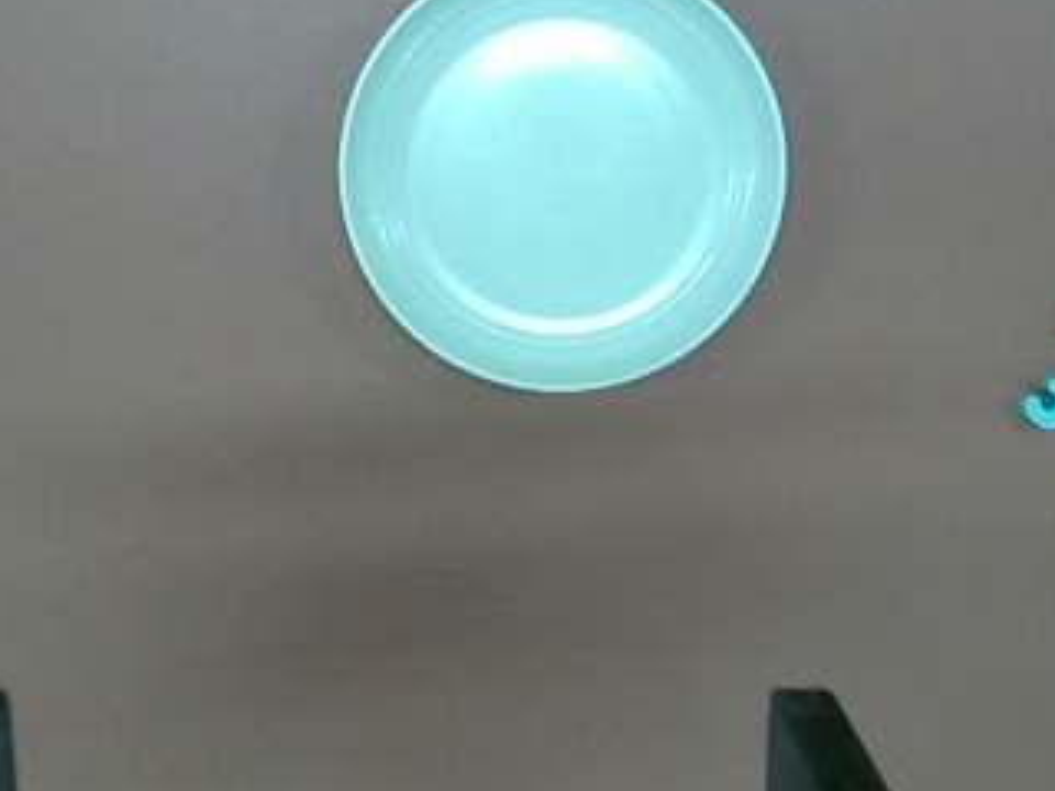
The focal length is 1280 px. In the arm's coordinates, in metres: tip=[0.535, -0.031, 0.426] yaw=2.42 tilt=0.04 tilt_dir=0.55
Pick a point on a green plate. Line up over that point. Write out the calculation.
Green plate: pixel (565, 146)
Spot straight below the gripper: (463, 257)
Gap right in the picture: about 0.047 m
Gap up in the picture: about 0.051 m
Picture right, in the arm's axes = (cos(yaw), sin(yaw)) = (cos(2.42), sin(2.42)) = (-0.751, 0.661)
Picture up, in the arm's axes = (-sin(yaw), cos(yaw)) = (-0.661, -0.751)
Move = gap right * picture right + gap up * picture up = 0.047 * (-0.751, 0.661) + 0.051 * (-0.661, -0.751) = (-0.069, -0.007) m
Target = tip + move = (0.535, -0.031) + (-0.069, -0.007) = (0.466, -0.038) m
Distance to move = sqrt((-0.069)^2 + (-0.007)^2) = 0.069 m
Lined up to begin with (within 0.02 m)? 0.069 >= 0.02, so no
